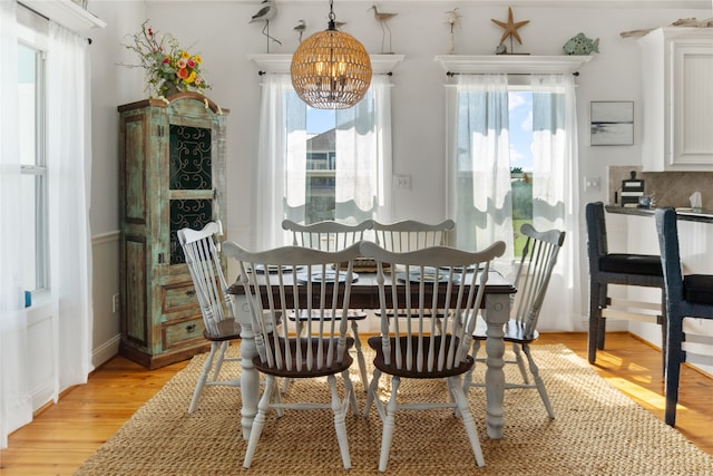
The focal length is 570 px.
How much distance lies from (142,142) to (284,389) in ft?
6.18

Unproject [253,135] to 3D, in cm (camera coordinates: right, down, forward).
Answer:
(-84, -84, 469)

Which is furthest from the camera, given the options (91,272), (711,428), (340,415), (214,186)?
(214,186)

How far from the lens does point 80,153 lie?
11.0ft

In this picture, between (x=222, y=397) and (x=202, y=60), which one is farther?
(x=202, y=60)

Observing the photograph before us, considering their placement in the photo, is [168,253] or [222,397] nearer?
[222,397]

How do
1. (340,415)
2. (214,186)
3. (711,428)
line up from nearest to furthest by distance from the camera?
(340,415) → (711,428) → (214,186)

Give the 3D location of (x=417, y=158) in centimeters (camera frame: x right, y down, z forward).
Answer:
(50, -65, 473)

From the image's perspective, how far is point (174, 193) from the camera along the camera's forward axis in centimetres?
389

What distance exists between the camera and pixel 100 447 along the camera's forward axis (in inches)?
102

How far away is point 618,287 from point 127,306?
384 cm

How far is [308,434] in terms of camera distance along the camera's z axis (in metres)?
2.73

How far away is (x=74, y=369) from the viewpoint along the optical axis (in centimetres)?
334

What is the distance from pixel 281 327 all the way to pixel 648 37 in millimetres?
3690

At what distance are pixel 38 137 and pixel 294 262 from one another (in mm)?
2009

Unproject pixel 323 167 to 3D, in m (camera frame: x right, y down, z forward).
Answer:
(-0.27, -0.57, 4.68)

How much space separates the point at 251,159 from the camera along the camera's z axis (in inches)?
185

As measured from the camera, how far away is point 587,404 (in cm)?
313

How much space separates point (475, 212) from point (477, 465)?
2.59 m

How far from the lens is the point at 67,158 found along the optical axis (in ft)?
10.7

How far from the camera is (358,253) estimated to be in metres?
2.25

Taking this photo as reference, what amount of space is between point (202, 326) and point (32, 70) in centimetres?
193

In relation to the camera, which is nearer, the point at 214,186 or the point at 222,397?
the point at 222,397
